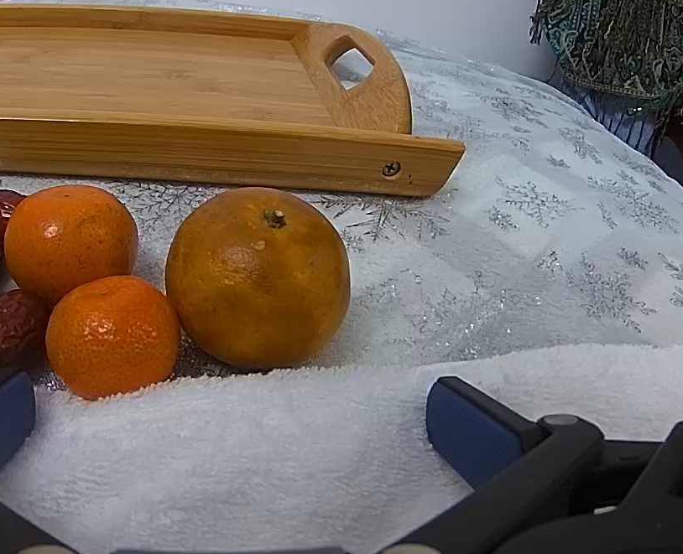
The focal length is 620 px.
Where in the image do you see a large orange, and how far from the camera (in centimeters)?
(254, 275), 15.4 centimeters

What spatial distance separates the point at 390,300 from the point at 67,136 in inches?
5.39

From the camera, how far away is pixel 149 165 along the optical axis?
0.773 feet

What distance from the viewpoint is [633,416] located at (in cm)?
14.6

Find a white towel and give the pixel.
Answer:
(491, 383)

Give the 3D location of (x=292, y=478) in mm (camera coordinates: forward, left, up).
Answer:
(130, 10, -44)

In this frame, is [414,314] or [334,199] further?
[334,199]

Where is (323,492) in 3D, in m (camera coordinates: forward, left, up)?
(0.130, 0.003, -0.047)

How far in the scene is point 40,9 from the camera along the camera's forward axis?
0.401m

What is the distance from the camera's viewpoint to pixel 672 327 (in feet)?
0.763

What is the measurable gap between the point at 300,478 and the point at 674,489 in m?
0.079

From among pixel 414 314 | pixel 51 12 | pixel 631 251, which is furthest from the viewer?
pixel 51 12

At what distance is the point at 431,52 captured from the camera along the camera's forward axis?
627 millimetres

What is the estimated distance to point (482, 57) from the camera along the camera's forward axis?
80.0 cm

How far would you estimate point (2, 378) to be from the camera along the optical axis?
0.379ft

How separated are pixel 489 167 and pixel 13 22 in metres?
0.360

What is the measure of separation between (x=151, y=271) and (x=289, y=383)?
7.1 centimetres

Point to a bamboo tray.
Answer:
[89,77]

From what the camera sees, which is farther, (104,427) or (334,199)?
(334,199)

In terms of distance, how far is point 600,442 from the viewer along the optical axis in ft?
0.293
